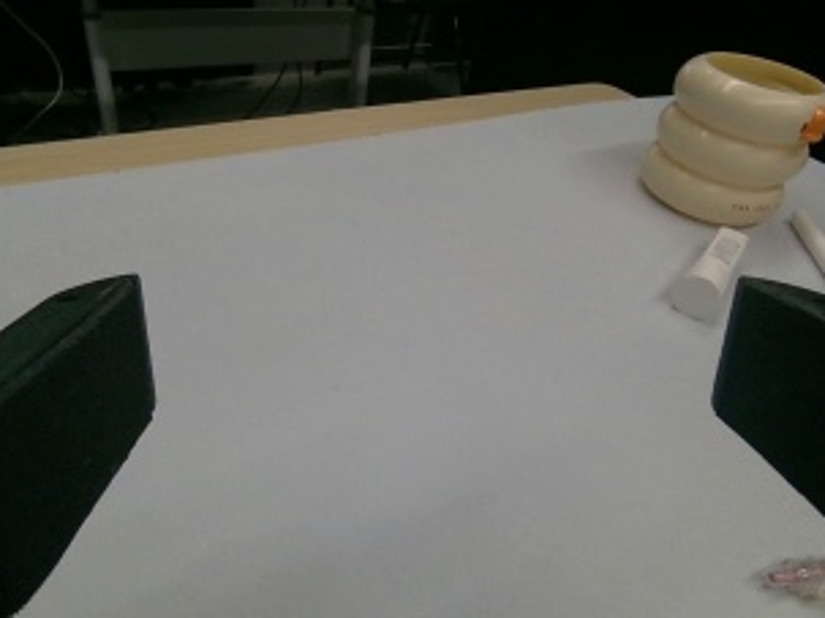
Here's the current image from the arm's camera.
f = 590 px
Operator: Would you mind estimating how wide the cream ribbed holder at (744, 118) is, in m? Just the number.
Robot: 0.098
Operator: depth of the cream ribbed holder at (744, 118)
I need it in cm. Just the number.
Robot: 38.3
